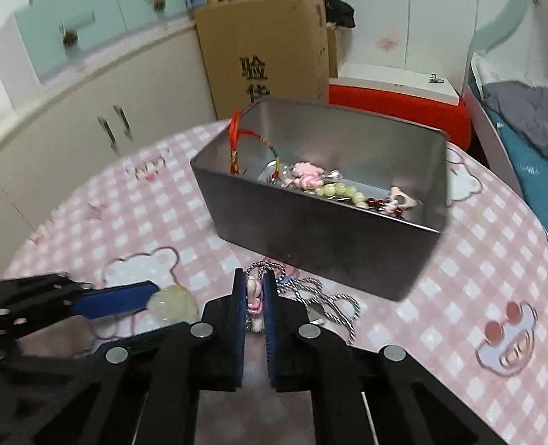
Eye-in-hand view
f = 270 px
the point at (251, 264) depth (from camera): 18.4 cm
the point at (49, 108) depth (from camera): 46.4 cm
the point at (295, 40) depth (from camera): 77.9 cm
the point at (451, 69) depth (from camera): 113.2 cm
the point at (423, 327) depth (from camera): 14.0 cm
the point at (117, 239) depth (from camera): 20.9 cm
